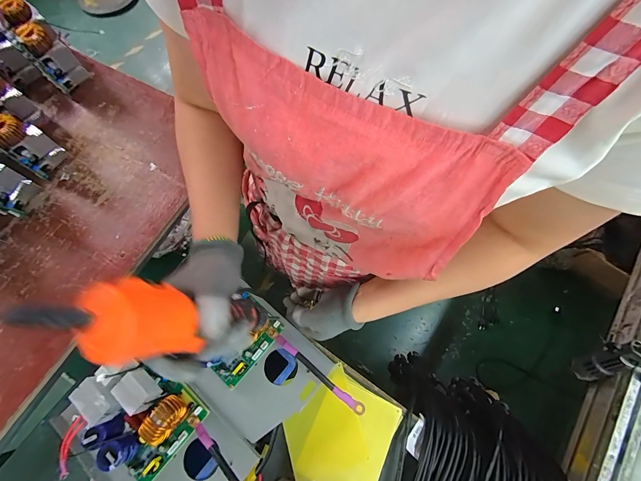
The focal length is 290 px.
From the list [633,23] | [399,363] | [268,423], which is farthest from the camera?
[399,363]

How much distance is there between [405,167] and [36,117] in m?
0.861

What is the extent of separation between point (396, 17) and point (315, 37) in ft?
0.155

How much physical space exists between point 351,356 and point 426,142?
3.996 ft

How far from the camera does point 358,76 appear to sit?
0.175 m

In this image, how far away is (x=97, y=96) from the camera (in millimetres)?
703

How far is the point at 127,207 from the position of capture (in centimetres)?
60.0

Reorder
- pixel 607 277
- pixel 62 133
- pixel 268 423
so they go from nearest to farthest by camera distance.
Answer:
pixel 268 423 → pixel 62 133 → pixel 607 277

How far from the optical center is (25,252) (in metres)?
0.570

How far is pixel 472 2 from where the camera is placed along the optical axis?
0.133 metres

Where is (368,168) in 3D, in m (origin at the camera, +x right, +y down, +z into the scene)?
(0.033, -0.049, 0.198)

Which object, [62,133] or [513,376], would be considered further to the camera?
[513,376]

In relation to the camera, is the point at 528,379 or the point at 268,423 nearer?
the point at 268,423

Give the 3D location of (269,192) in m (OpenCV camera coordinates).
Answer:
(-0.058, -0.055, 0.334)

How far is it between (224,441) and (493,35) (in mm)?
547

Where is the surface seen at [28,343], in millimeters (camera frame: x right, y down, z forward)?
(-501, 176, 511)

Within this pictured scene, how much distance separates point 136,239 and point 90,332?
0.475 m

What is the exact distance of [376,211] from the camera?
22.4 centimetres

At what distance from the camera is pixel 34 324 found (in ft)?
1.714

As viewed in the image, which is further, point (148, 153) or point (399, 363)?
point (399, 363)

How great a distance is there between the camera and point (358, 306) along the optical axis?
389 mm

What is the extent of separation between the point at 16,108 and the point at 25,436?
63.9cm

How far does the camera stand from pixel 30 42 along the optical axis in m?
0.590
